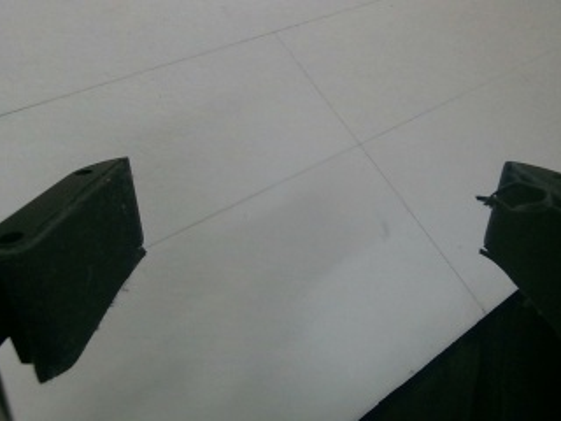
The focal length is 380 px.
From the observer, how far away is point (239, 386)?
15.1 centimetres

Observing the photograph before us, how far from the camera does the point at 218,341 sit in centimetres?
15.7

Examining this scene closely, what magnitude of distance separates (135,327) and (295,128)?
125 millimetres

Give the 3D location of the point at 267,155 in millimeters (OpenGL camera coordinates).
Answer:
(-7, 29, -198)

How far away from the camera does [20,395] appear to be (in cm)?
13.8

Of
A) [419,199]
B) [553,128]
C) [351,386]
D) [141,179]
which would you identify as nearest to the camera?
[351,386]

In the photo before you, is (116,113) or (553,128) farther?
(553,128)

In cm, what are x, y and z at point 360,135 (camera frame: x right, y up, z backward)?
(4.5, 4.2, -21.4)

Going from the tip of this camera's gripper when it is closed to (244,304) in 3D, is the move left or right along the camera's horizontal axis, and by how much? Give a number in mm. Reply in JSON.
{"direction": "left", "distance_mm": 22}

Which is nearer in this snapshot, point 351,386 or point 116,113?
point 351,386

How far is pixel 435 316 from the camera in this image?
0.582ft

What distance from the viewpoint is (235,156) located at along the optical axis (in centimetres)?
19.5

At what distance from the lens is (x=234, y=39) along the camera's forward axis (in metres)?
0.227

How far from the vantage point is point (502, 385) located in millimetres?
167

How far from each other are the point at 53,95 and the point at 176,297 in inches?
4.75

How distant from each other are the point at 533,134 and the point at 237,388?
231mm

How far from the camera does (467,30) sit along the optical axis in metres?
0.268

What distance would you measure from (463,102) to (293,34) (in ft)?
0.380

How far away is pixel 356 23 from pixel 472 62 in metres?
0.084

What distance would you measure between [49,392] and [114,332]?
2.9 centimetres

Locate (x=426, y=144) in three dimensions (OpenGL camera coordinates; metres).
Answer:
(0.085, 0.038, -0.219)

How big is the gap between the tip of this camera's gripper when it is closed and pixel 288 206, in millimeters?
81

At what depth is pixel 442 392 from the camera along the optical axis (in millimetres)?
163

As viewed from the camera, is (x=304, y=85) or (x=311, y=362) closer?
(x=311, y=362)

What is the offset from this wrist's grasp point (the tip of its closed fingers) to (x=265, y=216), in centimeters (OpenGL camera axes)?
(-1.4, -0.8, -7.6)

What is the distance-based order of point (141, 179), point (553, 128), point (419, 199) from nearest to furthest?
point (141, 179)
point (419, 199)
point (553, 128)

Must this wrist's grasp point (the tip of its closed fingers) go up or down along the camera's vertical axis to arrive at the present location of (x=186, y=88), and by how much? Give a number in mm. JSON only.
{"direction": "up", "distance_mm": 61}
